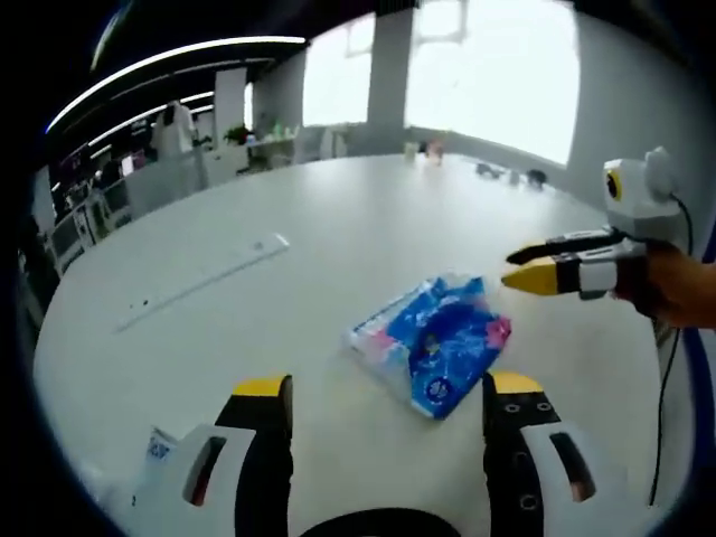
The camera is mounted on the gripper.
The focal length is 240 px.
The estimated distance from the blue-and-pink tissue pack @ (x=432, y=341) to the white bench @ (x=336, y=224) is 274 mm.
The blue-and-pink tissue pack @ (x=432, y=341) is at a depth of 189 mm.
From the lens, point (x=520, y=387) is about 83 mm away.
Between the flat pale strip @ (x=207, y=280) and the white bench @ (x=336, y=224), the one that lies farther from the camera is the white bench.
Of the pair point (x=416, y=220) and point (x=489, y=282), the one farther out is point (x=416, y=220).
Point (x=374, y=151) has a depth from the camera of 2706 mm.
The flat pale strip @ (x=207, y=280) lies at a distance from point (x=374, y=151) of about 2918 mm.
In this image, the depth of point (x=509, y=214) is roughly 524 mm.
